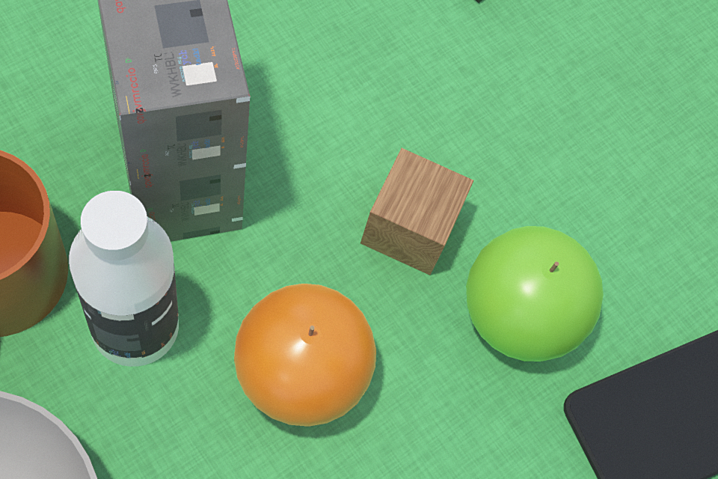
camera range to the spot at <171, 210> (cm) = 62
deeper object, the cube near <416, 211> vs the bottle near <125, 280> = cube
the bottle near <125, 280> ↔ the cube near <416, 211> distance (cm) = 19
